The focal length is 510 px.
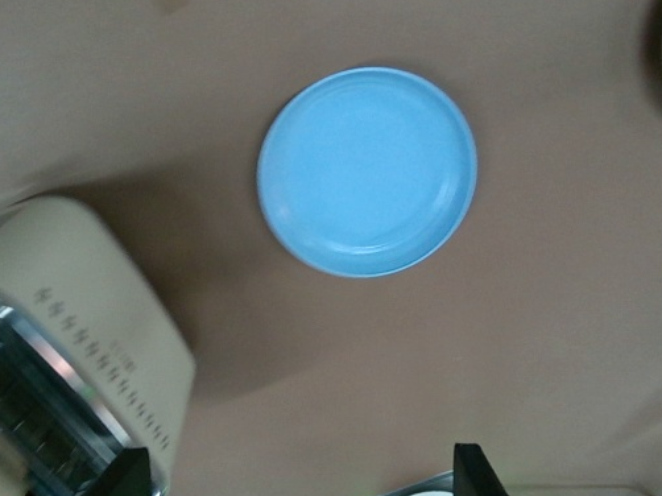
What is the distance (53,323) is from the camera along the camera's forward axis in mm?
350

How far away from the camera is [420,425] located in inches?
25.02

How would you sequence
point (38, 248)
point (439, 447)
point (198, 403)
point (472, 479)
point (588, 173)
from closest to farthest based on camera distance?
point (472, 479) < point (38, 248) < point (588, 173) < point (198, 403) < point (439, 447)

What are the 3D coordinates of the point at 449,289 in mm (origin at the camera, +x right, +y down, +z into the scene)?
(128, 45, 554)

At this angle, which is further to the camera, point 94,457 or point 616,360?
point 616,360

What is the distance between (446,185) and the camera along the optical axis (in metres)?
0.490

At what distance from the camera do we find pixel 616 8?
446 millimetres

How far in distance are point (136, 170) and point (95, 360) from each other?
181mm

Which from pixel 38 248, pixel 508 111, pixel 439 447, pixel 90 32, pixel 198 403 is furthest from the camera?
pixel 439 447

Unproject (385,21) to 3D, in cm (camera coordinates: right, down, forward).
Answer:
(4.6, -19.1, 43.5)

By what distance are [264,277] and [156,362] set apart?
13.5cm

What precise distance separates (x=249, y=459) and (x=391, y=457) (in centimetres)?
18.1

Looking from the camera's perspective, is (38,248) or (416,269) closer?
(38,248)

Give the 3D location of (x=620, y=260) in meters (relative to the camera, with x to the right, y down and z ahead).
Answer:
(0.320, 0.014, 0.557)

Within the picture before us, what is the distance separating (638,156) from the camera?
506 millimetres

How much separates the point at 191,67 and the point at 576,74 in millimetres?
345

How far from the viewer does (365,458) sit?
25.70 inches

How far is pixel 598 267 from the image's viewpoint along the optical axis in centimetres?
55.8

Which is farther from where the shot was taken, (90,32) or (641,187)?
(641,187)

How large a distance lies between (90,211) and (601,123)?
1.596ft

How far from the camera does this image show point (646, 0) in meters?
0.446

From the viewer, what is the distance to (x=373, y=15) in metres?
0.432

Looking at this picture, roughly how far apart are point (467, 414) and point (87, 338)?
18.13 inches
